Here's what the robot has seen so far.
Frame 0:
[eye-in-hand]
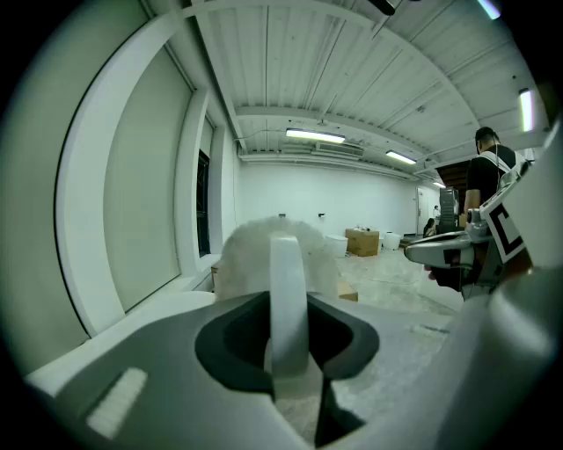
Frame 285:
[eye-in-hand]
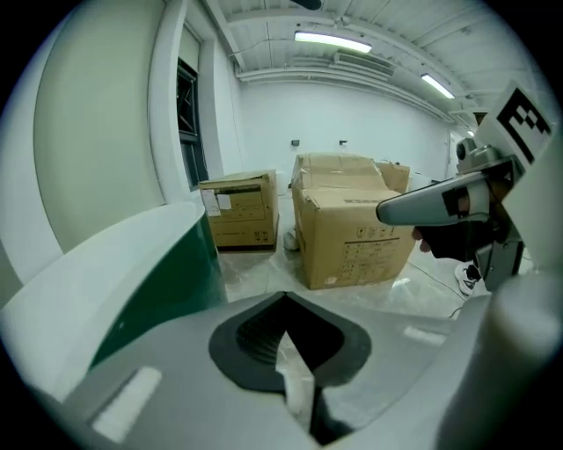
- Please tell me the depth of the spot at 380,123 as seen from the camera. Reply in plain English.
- The spot at 380,123 sits 2.34 meters from the camera.
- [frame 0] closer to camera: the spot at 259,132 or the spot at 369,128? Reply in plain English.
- Between the spot at 369,128 and the spot at 259,132, the nearer to the camera turns out to be the spot at 369,128.
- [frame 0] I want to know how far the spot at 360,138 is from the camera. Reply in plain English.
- The spot at 360,138 is at a depth of 2.55 meters.
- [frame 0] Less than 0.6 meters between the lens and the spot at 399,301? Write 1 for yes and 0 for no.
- 0
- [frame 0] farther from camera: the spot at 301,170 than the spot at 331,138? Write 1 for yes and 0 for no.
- 1
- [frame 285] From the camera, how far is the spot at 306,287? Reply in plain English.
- The camera sees the spot at 306,287 at a depth of 0.65 meters.
